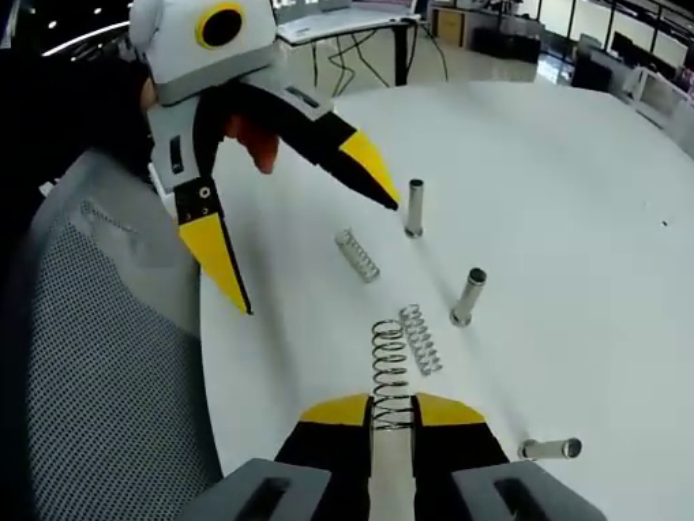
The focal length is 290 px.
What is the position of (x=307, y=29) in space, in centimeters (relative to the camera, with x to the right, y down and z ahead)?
(-9.3, -44.8, 42.6)

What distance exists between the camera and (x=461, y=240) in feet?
0.814

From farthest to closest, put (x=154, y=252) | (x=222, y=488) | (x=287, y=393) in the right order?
(x=154, y=252) > (x=287, y=393) > (x=222, y=488)

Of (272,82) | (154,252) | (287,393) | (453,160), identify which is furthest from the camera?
(453,160)

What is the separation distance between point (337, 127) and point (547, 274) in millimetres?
212

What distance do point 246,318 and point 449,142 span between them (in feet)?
1.084

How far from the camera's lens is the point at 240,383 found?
0.195 m

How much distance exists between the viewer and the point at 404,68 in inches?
27.38

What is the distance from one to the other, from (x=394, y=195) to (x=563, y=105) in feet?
2.084

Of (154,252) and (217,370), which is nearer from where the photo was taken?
(217,370)

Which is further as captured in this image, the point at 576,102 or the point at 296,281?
the point at 576,102

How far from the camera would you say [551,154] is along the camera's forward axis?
32.8 cm

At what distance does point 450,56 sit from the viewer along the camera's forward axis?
3.248m

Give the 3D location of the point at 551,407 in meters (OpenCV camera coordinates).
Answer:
(0.142, 0.104, 0.147)

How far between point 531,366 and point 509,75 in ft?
13.338

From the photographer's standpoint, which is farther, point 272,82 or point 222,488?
point 272,82

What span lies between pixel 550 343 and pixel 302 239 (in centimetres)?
23.7

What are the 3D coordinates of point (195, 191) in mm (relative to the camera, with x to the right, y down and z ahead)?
(-74, -33, 124)

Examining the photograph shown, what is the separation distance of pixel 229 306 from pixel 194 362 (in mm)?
69

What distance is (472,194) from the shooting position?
0.285 metres

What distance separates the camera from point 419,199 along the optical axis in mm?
224

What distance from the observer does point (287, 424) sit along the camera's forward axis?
0.173 metres

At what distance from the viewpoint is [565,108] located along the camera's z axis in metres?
0.442
